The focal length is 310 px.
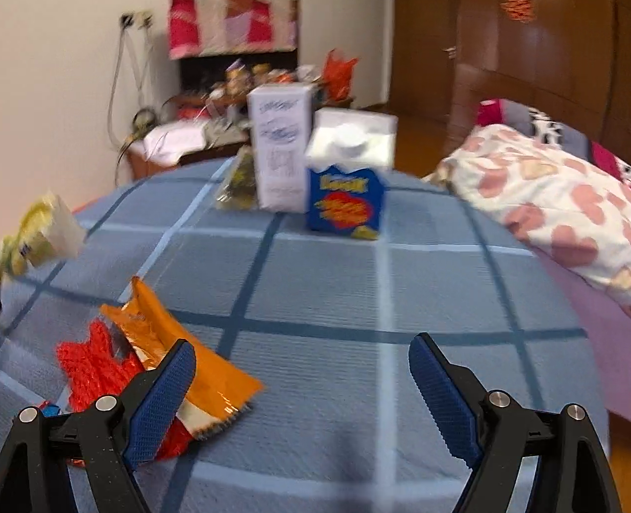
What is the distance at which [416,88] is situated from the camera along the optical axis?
3223 millimetres

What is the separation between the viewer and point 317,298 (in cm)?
22.8

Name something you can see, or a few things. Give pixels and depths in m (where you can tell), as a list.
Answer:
- white carton (281, 145): 0.277 m
- orange packet (185, 334)
- small clear packet (239, 180)
- tablecloth (328, 280): 0.244 m
- held wrapper (40, 230): 0.130 m
- red mesh bag (95, 369)

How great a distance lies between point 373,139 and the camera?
0.25 meters

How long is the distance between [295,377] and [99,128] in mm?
1479

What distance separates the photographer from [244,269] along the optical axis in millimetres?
251

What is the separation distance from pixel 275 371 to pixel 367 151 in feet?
0.61

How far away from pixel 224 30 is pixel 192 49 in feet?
0.75

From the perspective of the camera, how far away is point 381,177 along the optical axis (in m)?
0.25

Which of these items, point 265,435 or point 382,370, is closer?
point 265,435

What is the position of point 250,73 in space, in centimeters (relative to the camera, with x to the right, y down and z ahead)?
(-31.1, -91.4, 130.2)

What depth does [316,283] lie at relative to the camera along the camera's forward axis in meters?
0.24

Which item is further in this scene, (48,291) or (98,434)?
(48,291)

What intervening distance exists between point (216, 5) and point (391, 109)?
295.6 cm

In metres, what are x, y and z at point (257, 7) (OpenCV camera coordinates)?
(-0.299, -1.386, 1.261)

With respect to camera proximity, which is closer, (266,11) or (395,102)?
(266,11)

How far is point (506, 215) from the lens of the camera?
522mm

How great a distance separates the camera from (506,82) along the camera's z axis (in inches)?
85.70
